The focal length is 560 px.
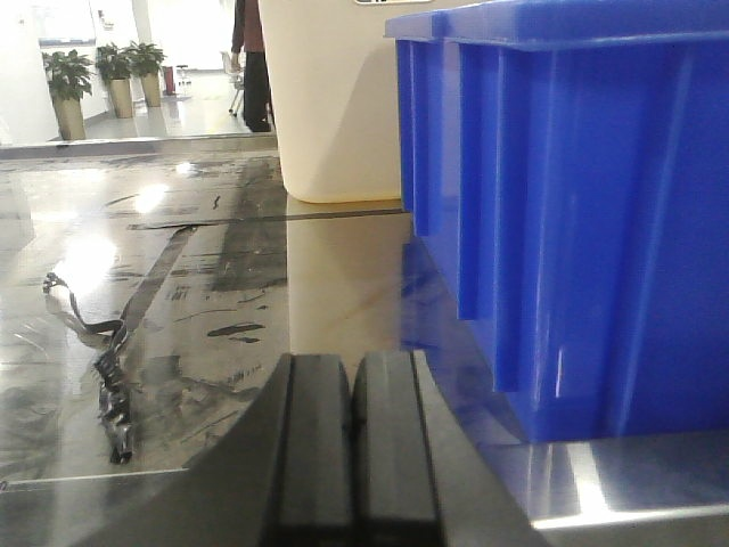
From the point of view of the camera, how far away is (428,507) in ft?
0.230

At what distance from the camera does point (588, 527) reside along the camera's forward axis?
18.8cm

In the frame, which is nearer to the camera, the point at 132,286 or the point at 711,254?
the point at 711,254

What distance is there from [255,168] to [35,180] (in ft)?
0.891

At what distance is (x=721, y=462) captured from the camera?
0.688 feet

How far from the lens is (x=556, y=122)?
175 millimetres

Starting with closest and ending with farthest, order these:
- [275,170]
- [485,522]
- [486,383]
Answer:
1. [485,522]
2. [486,383]
3. [275,170]

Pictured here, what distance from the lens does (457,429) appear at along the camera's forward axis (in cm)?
8.8

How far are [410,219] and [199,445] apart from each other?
30.7 cm

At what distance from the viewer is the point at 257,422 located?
0.288ft

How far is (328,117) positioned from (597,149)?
37.0 centimetres

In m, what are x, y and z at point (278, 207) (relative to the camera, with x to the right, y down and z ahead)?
(-0.072, -0.040, 0.554)

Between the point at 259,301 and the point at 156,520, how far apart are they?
29.8 centimetres

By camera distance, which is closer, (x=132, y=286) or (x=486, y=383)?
(x=486, y=383)

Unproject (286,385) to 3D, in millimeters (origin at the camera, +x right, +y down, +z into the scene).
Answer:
(-11, 24, 97)

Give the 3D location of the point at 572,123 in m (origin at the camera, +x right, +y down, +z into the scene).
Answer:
(0.068, -0.038, 0.173)

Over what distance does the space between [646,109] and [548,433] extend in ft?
0.423

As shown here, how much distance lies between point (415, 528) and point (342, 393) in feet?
0.101

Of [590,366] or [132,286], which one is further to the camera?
[132,286]

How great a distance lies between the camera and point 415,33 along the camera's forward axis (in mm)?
323

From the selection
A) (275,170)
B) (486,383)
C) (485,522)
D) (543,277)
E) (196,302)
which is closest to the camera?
(485,522)

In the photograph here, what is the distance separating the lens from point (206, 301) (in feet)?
1.201

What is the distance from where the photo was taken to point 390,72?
19.89 inches
